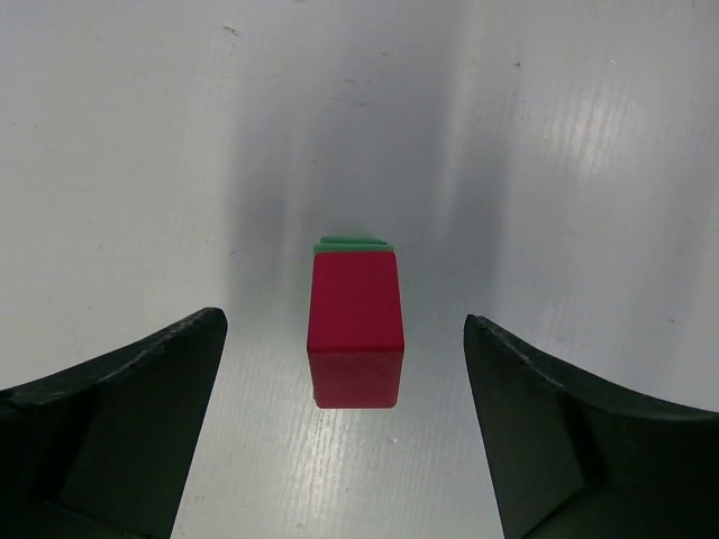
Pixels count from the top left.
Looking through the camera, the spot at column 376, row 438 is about 0.245 meters away.
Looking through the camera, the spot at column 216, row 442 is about 0.243 meters away.
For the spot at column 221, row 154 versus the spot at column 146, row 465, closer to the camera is the spot at column 146, row 465.
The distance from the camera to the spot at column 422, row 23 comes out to 0.229 meters.
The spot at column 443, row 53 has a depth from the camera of 0.231 meters.
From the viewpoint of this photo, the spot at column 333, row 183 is 0.234 meters away.
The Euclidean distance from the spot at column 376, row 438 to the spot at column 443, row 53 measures 0.211 meters.
